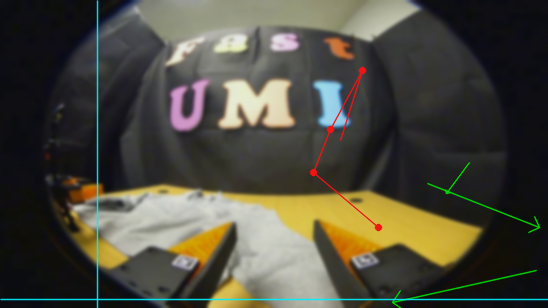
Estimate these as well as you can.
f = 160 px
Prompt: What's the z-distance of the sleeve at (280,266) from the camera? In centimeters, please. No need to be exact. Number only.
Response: 19

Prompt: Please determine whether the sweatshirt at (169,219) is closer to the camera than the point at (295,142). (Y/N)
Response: Y

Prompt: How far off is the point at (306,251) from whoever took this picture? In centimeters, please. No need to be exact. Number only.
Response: 23

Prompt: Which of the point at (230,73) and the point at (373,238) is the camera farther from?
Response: point at (230,73)

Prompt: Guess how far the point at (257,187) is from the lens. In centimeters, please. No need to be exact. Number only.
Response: 72

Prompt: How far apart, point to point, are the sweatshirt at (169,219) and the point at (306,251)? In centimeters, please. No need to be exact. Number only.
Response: 32

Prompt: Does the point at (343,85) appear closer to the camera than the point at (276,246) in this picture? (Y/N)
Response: N

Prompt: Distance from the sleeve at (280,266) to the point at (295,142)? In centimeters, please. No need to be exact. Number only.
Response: 59

